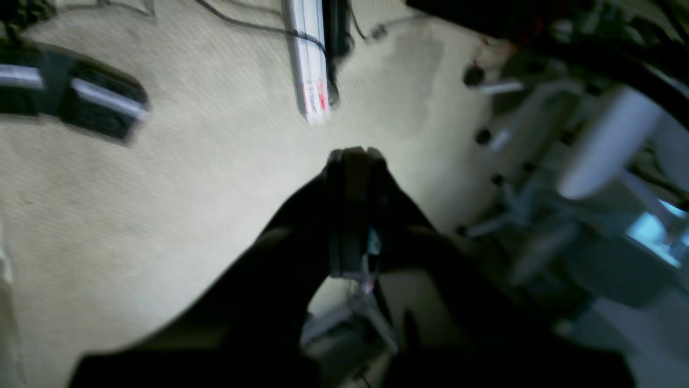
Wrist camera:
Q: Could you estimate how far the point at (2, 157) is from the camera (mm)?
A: 509 mm
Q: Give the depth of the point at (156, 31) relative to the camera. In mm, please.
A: 526 mm
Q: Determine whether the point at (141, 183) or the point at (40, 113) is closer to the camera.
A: The point at (40, 113)
